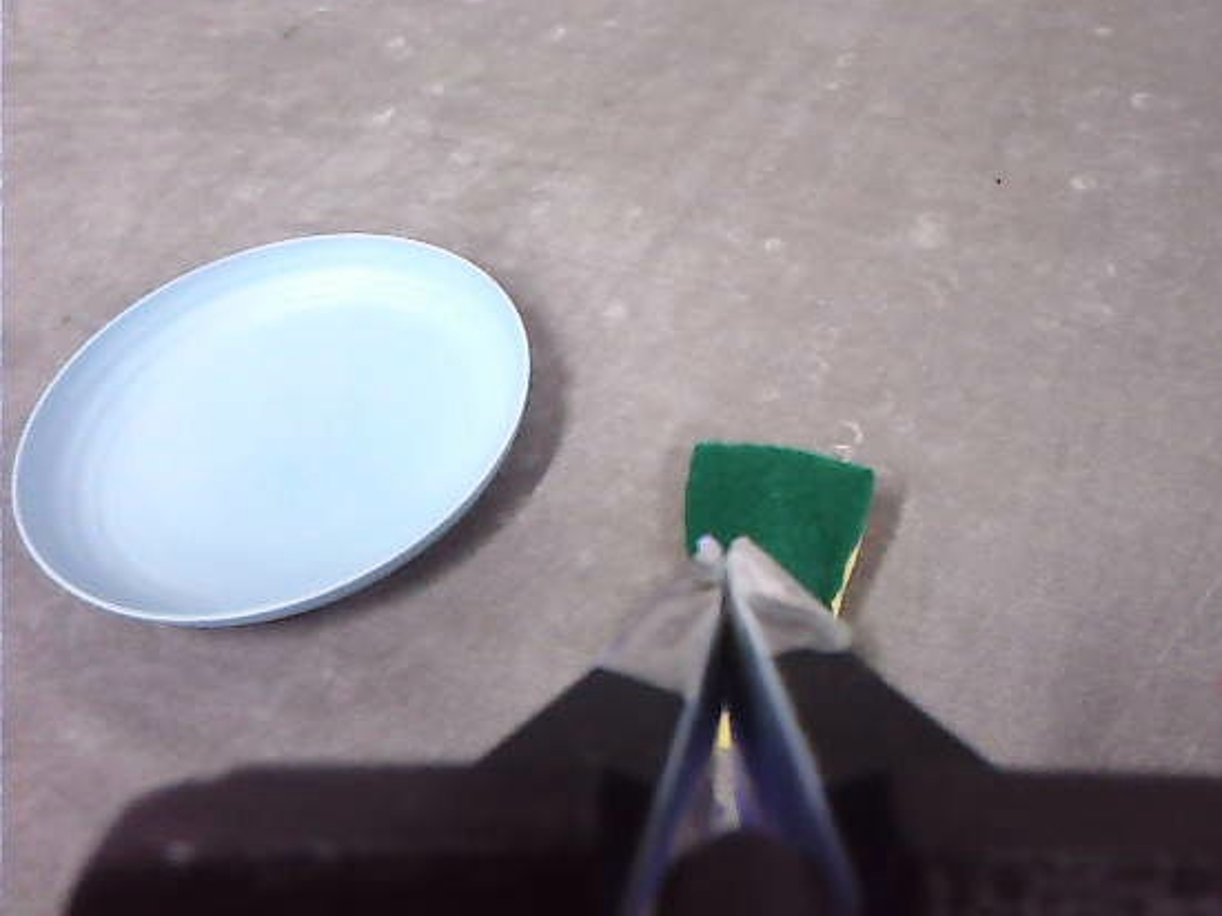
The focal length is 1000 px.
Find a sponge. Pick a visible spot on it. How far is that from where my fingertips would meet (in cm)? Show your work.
Where the fingertips would meet: at (726, 573), depth: about 13.4 cm
Sponge: at (777, 500), depth: about 34.4 cm
Ahead = object depth - fingertip depth = 34.4 - 13.4 = 21.0 cm
Right of the fingertips: about 1.7 cm
Down from the fingertips: about 1.5 cm
Total distance = sqrt(ahead^2 + right^2 + down^2) = sqrt(21.0^2 + 1.7^2 + 1.5^2) = 21.1 cm
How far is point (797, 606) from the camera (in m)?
0.111
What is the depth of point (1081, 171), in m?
0.506
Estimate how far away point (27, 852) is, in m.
0.314
